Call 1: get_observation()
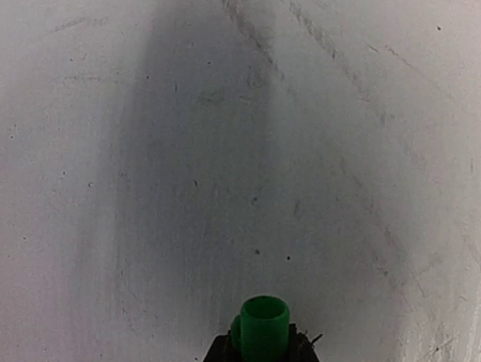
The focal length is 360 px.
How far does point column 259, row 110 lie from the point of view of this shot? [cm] 10.3 centimetres.
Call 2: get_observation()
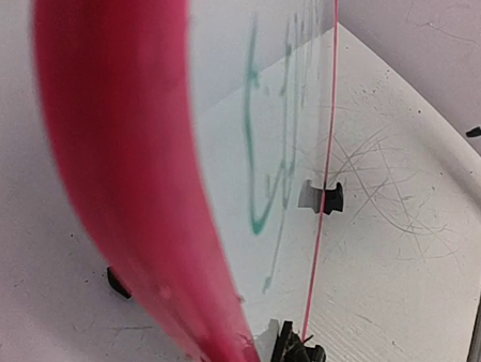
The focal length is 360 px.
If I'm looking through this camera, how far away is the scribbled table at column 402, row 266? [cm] 36.7 centimetres.
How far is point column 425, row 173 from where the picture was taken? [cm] 48.4 centimetres.
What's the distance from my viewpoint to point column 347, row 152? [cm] 43.2 centimetres.
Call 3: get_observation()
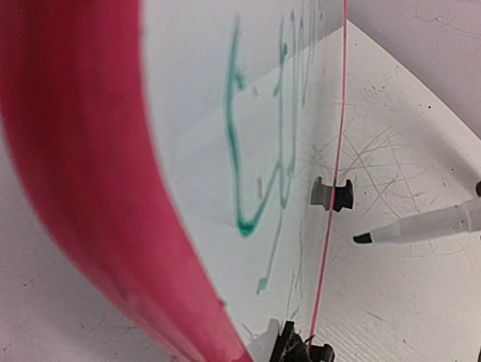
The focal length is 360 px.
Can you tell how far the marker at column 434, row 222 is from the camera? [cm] 9.7 centimetres.
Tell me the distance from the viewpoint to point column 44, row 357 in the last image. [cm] 20.3 centimetres.
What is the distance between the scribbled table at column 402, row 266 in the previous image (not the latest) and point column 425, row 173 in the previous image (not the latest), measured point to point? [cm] 18.2 centimetres.
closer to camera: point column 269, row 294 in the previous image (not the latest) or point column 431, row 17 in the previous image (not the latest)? Point column 269, row 294 in the previous image (not the latest).
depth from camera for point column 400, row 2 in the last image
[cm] 57.5 centimetres.
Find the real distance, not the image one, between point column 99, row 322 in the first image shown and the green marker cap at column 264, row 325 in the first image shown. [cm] 5.8 centimetres.
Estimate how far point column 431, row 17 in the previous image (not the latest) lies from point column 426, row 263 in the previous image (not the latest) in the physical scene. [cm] 45.0 centimetres.
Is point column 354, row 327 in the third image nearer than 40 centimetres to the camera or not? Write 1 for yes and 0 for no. 1
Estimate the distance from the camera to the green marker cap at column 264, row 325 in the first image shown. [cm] 7.6 centimetres.
